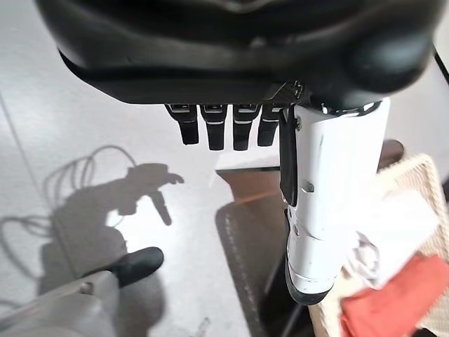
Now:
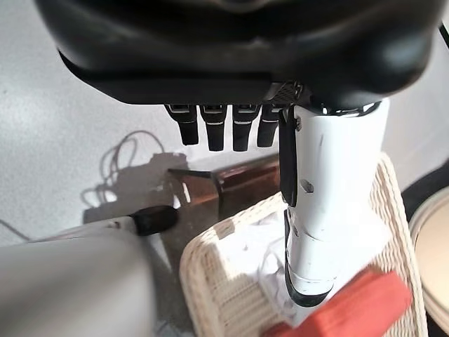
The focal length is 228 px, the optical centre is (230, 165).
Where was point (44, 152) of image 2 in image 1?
[112, 148]
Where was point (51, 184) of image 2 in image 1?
[118, 178]
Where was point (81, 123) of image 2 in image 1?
[143, 122]
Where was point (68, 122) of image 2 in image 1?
[132, 121]
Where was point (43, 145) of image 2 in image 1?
[111, 142]
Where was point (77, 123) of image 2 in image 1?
[140, 122]
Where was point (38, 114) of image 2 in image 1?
[107, 114]
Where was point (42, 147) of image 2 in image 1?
[110, 143]
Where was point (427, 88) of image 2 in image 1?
[438, 93]
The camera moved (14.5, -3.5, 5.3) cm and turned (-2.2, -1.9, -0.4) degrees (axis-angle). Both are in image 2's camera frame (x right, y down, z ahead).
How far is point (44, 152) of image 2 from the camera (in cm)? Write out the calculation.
In image 1: (112, 148)
Lens distortion: small
Corrected for the turn = (112, 148) rotated by (2.2, 1.9, 0.4) degrees = (121, 139)
Parallax in x = 121 - 44 = 77 px
Pixels from centre = 121 - 230 = -109 px
Depth = (focal length * move right - pixels from centre * move ahead) / parallax = (228 * 14.5 - (-109) * 5.3) / 77 = (3306 - (-577.7)) / 77 = 3883.7 / 77 = 50.4 cm
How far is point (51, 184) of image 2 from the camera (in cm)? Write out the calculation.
In image 1: (118, 178)
Lens distortion: small
Corrected for the turn = (118, 178) rotated by (2.2, 1.9, 0.4) degrees = (127, 168)
Parallax in x = 127 - 51 = 76 px
Pixels from centre = 127 - 230 = -103 px
Depth = (focal length * move right - pixels from centre * move ahead) / parallax = (228 * 14.5 - (-103) * 5.3) / 76 = (3306 - (-545.9)) / 76 = 3851.9 / 76 = 50.7 cm
